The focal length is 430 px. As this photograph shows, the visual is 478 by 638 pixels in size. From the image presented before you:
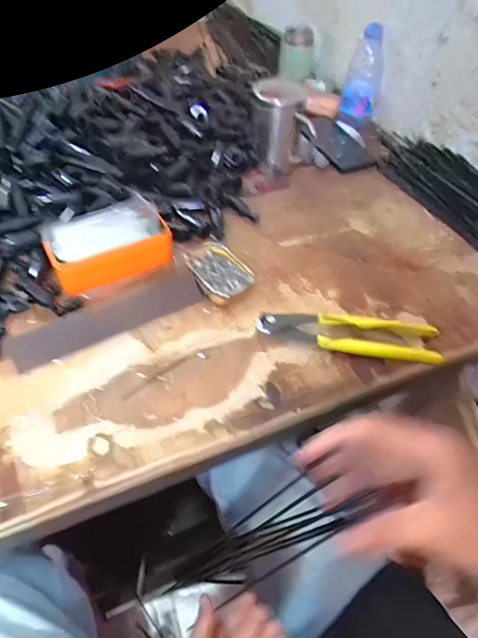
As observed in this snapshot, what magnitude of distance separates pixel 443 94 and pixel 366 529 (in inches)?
28.15

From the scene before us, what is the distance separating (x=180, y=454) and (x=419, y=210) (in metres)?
0.54

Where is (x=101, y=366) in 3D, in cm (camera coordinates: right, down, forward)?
(-14.8, 5.2, 46.5)

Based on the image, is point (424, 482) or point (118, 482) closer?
point (424, 482)

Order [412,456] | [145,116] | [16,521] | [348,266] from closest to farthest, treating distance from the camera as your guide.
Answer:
[412,456], [16,521], [348,266], [145,116]

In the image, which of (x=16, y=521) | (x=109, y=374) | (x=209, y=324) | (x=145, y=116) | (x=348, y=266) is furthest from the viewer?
(x=145, y=116)

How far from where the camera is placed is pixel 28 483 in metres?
0.38

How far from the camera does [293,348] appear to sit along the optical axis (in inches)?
19.42

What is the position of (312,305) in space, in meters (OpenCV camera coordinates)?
(0.092, -0.016, 0.542)

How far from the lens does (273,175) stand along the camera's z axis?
2.415 ft

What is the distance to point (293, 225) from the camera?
652mm

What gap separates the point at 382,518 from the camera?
0.803 feet

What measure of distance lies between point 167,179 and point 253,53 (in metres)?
0.67

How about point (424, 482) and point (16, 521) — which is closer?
point (424, 482)

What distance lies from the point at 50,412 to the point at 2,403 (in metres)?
0.05

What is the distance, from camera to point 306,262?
1.938 ft

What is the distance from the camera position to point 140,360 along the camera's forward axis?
18.75 inches

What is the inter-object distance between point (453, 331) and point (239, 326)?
26.4cm

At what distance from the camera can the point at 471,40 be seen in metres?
0.63

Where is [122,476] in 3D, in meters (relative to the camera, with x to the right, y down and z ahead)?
(-0.105, 0.142, 0.388)

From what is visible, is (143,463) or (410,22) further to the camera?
(410,22)

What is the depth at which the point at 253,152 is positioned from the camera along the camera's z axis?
724 millimetres

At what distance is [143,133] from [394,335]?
1.623 ft
